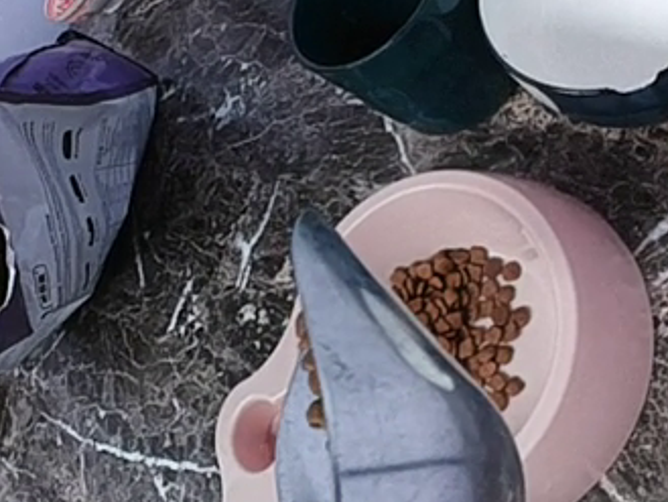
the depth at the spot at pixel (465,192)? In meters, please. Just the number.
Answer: 0.276
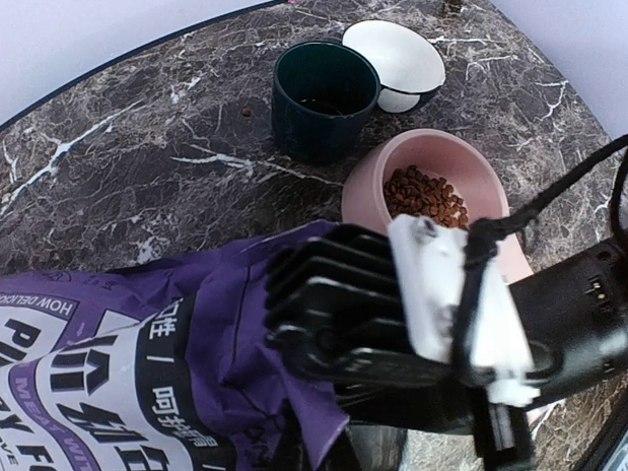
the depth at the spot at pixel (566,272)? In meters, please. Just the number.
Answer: 0.113
